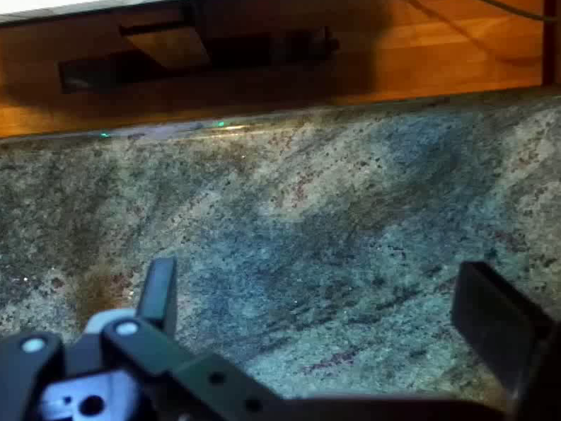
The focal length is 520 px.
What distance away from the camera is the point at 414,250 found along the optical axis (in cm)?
44.8

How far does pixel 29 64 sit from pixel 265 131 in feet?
3.531

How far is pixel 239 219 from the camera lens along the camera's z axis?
0.433 metres

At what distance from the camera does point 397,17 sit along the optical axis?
130.1cm

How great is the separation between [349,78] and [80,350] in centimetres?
127.2

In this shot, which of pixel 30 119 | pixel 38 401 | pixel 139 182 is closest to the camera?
pixel 38 401

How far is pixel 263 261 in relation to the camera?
1.442ft

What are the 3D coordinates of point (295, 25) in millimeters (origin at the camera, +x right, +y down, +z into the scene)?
(32, -448, 1284)

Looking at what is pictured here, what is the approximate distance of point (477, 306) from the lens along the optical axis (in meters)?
0.154

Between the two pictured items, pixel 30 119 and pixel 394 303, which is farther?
pixel 30 119

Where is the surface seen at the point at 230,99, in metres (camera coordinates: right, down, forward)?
(-0.125, -0.277, 1.298)

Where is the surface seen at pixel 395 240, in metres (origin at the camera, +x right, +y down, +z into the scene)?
(0.094, 0.025, 0.446)

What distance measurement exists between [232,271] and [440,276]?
17.4 cm

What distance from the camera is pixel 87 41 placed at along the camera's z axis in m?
1.252

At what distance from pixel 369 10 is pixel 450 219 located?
97.8 centimetres

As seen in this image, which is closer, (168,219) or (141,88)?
(168,219)

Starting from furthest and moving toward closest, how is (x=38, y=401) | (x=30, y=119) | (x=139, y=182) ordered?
1. (x=30, y=119)
2. (x=139, y=182)
3. (x=38, y=401)

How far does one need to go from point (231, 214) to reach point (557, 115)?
0.266 metres

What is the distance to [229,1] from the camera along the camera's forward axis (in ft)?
4.144

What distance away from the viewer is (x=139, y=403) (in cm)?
11.0

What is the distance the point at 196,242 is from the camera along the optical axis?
433 mm

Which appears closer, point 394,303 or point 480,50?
point 394,303

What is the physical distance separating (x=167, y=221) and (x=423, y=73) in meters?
1.054
